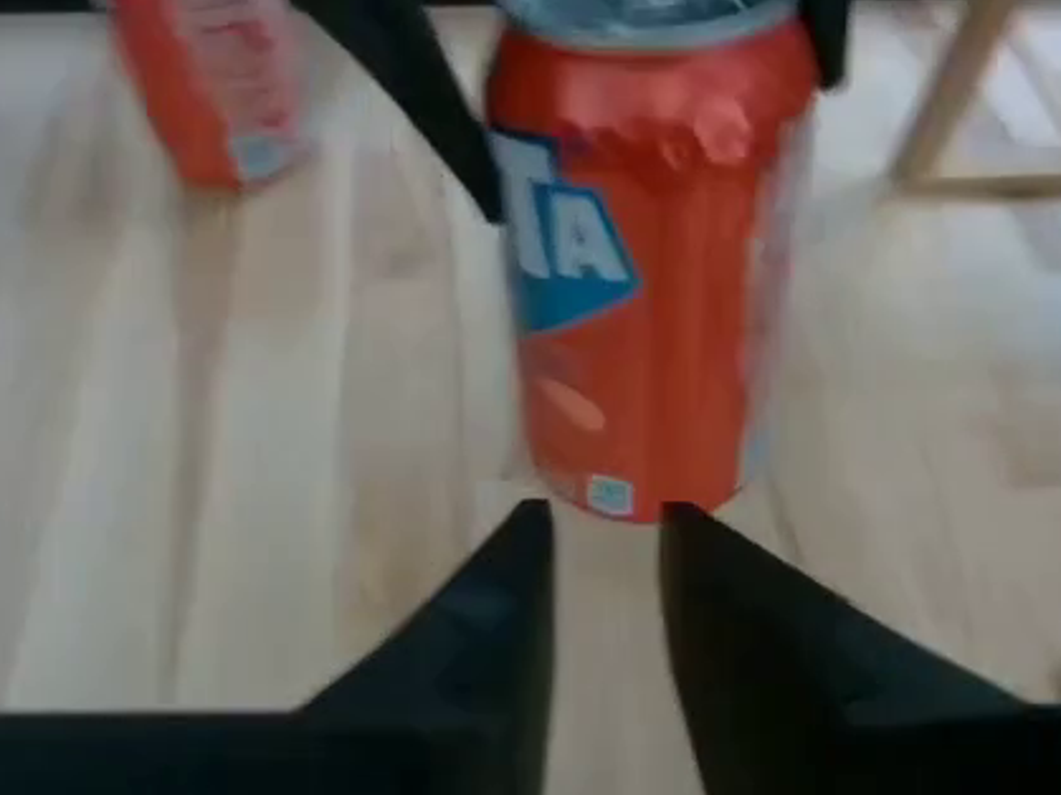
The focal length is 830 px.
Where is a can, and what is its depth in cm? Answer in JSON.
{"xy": [649, 84], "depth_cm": 13.1}
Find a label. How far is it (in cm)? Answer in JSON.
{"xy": [578, 282], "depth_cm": 15.3}
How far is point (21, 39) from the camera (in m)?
0.391
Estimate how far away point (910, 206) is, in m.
0.351
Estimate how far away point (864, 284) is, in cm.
32.5
